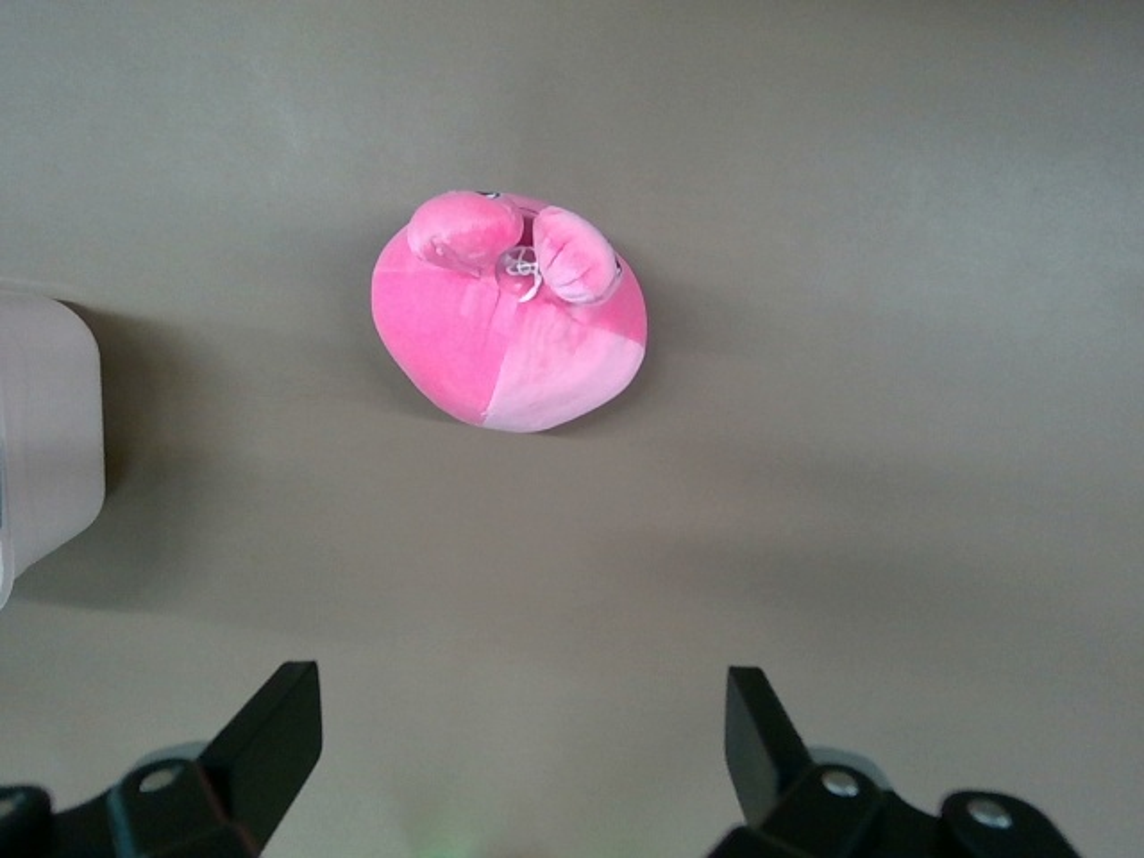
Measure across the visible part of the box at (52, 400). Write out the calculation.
Real span ≈ 18.2 cm
Endpoints: (52, 301), (52, 551)
Apparent span = 551 - 301 = 250 px
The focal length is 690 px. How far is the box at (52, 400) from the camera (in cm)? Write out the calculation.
Distance = focal length * real span / apparent span = 690 * 18.2 / 250 = 50.2 cm
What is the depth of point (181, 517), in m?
0.571
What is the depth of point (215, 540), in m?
0.576
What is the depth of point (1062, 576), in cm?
57.8
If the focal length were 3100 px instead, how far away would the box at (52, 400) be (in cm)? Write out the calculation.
Distance = focal length * real span / apparent span = 3100 * 18.2 / 250 = 225.7 cm
